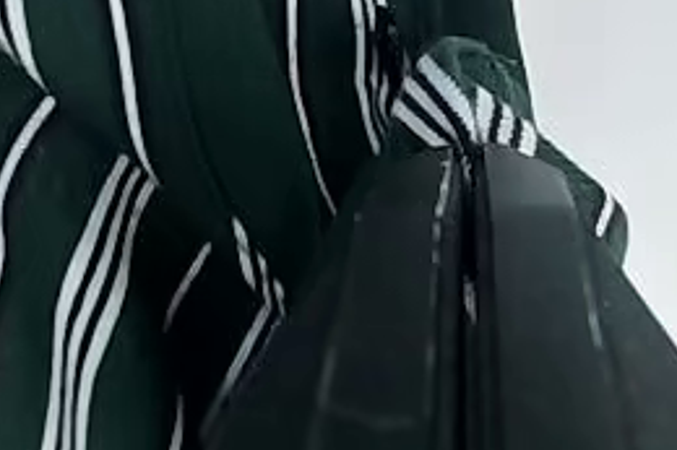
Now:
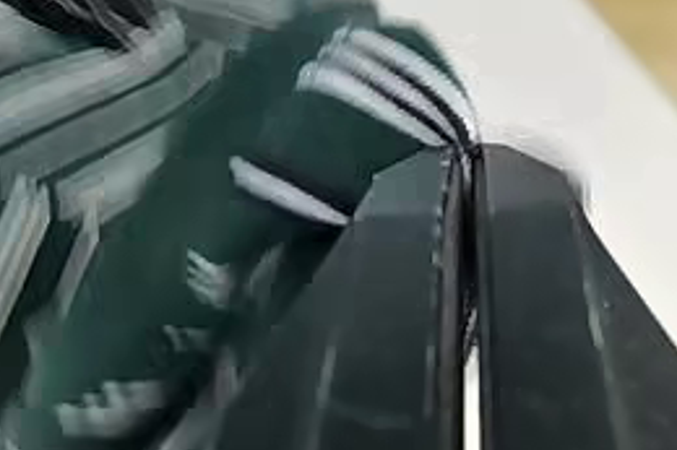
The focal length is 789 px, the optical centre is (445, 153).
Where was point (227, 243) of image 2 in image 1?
moved
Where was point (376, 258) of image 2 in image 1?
on the gripper
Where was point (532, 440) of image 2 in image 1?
on the gripper
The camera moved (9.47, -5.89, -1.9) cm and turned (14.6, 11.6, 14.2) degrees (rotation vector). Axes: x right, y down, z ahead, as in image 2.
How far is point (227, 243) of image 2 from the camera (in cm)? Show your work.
Match in image 1: it moved, so can't triangulate
Depth by eye ≈ 12.5 cm
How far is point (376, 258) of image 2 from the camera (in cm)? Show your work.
Match in image 1: it moves with the camera, so can't triangulate
Depth by eye ≈ 7.2 cm
